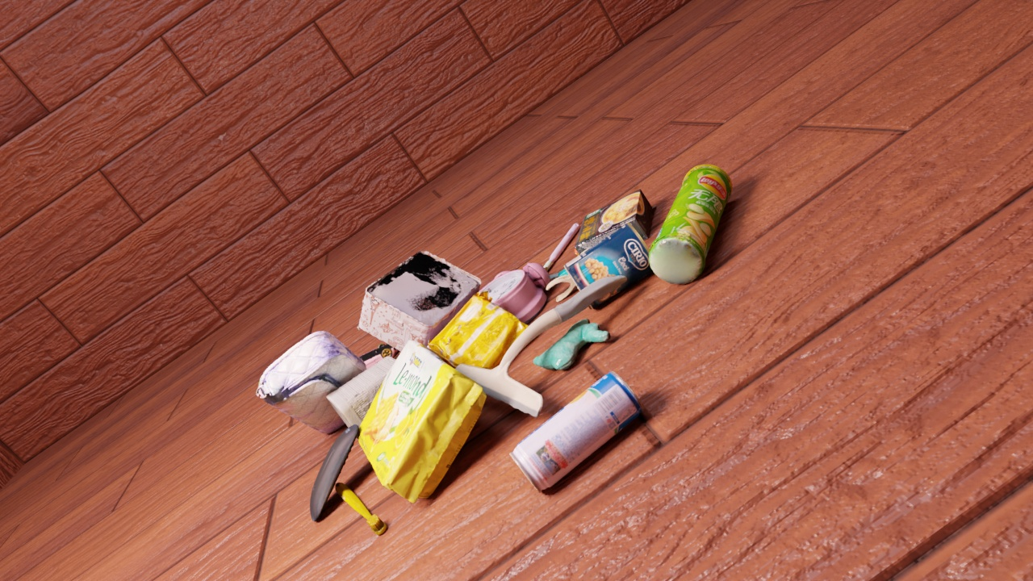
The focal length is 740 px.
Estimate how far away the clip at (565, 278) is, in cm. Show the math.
Edge pixels: (546, 290), (580, 257)
True span across the line of sight ≈ 7.3 cm
Span in pixels = √((580 - 546)² + (290 - 257)²) = 47 px
Distance = focal length × true span / span in pixels = 740 × 7.3 / 47 = 114.9 cm
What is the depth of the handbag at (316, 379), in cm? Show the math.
Edge pixels: (261, 375), (344, 425)
True span across the line of sight ≈ 15.1 cm
Span in pixels = √((344 - 261)² + (425 - 375)²) = 97 px
Distance = focal length × true span / span in pixels = 740 × 15.1 / 97 = 115.2 cm
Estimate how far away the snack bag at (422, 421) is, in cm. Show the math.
Edge pixels: (451, 366), (380, 482)
True span across the line of sight ≈ 17.4 cm
Span in pixels = √((451 - 380)² + (482 - 366)²) = 136 px
Distance = focal length × true span / span in pixels = 740 × 17.4 / 136 = 94.7 cm
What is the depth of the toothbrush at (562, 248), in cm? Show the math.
Edge pixels: (578, 223), (545, 269)
True span across the line of sight ≈ 10.1 cm
Span in pixels = √((578 - 545)² + (269 - 223)²) = 57 px
Distance = focal length × true span / span in pixels = 740 × 10.1 / 57 = 131.1 cm
